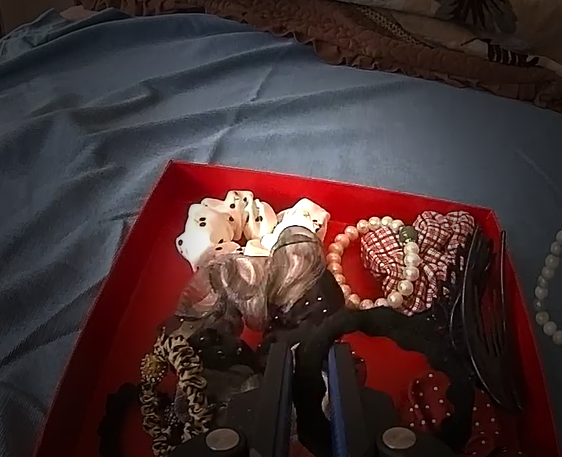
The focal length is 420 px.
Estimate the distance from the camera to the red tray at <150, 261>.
25.7 centimeters
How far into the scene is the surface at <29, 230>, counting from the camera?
27.5 centimeters
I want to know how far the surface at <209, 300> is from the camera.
19.2 centimeters
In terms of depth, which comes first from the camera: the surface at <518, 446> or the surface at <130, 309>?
the surface at <518, 446>
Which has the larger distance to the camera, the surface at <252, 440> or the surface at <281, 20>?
the surface at <281, 20>
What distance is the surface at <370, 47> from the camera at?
52.8 centimeters
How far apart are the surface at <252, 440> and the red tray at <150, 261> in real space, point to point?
19.3 centimeters
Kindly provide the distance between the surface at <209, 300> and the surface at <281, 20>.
48.3 centimeters
